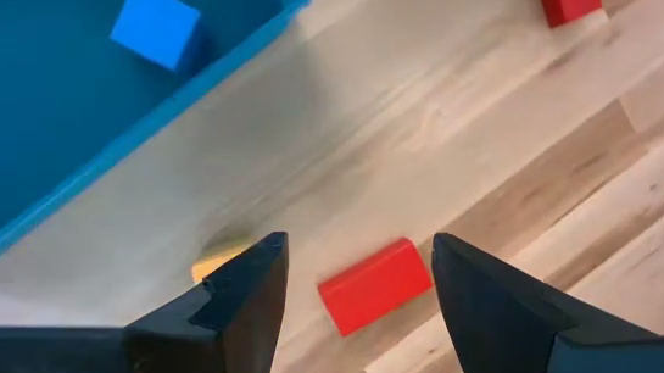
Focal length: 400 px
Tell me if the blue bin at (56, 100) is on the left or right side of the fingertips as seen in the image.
Left.
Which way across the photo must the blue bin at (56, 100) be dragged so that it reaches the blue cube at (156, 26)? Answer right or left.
Right.
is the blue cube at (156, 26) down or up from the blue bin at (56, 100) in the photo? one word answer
Up.
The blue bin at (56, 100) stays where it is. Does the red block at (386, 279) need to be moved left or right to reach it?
Left.
